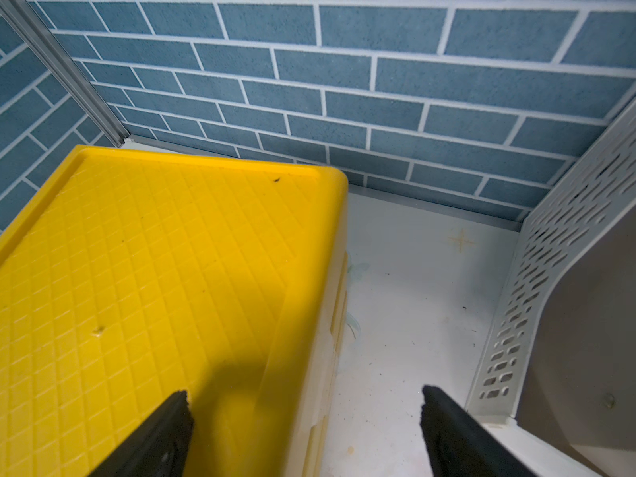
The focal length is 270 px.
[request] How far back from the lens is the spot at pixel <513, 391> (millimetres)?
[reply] Its depth is about 215 mm.
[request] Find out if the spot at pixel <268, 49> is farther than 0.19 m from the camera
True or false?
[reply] True.
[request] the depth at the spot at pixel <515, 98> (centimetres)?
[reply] 29.3 cm or so.
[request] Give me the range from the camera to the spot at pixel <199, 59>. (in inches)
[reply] About 14.7 in from the camera.
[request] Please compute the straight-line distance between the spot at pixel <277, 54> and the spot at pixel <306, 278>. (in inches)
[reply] ~12.6 in
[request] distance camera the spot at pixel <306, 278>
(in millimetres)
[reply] It's 111 mm away.
